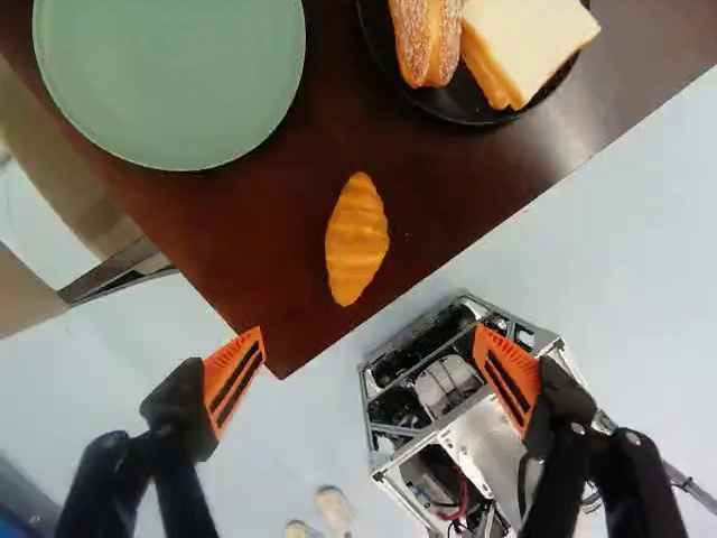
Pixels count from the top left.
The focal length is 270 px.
(1) How far is the spot at <185, 145> from the round green plate at <169, 79>?
Solution: Roughly 0.064 meters
(2) In this picture, how far from the camera is the spot at <206, 321>?
Solution: Roughly 1.035 meters
(3) what depth is the spot at <630, 355> at
Solution: Roughly 1.259 meters
(4) Estimate how far from the lens the spot at <185, 145> is.
Solution: Roughly 0.270 meters
